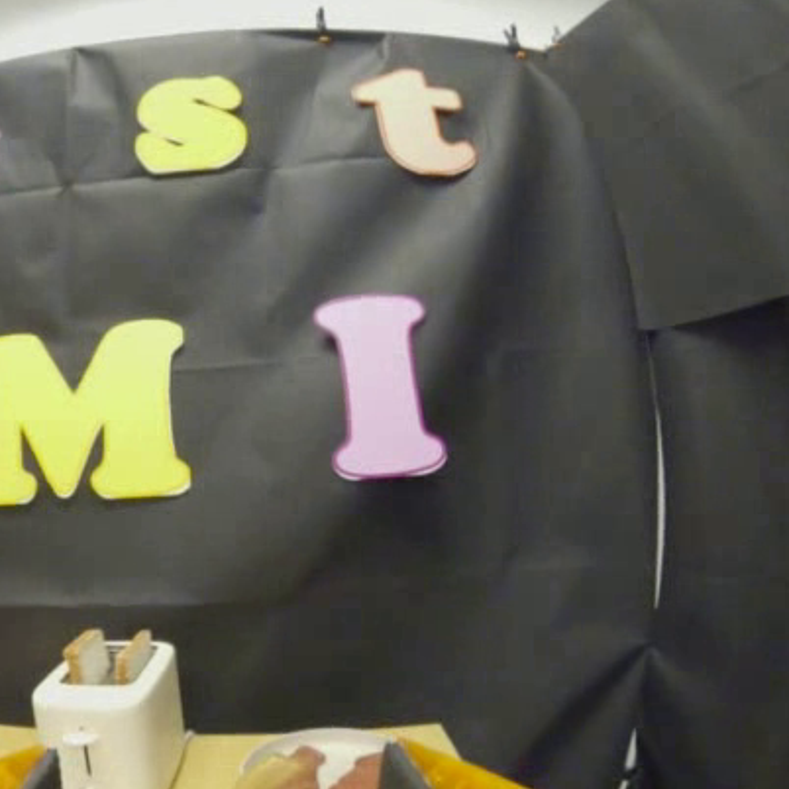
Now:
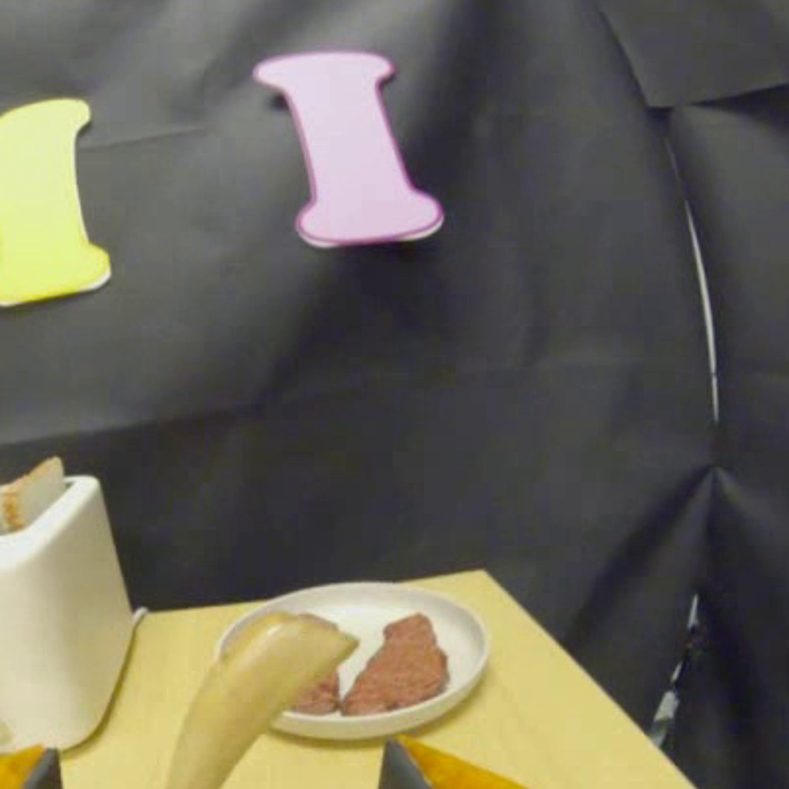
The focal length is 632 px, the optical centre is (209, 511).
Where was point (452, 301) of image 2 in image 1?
[448, 519]
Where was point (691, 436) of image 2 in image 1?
[630, 624]
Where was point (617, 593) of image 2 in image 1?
[557, 743]
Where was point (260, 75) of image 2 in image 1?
[318, 317]
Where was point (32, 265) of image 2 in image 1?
[131, 469]
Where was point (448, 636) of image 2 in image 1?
hidden
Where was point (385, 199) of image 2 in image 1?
[403, 439]
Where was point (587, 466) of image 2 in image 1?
[540, 644]
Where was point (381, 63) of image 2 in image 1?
[416, 307]
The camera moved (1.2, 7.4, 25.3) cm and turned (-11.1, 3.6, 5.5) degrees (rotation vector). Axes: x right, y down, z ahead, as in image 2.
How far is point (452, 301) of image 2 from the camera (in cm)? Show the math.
Match in image 1: (448, 519)
Lens distortion: too large to triangulate
Depth by eye ≈ 62.1 cm
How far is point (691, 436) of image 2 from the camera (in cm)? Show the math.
Match in image 1: (630, 624)
Lens distortion: too large to triangulate
Depth by eye ≈ 63.7 cm
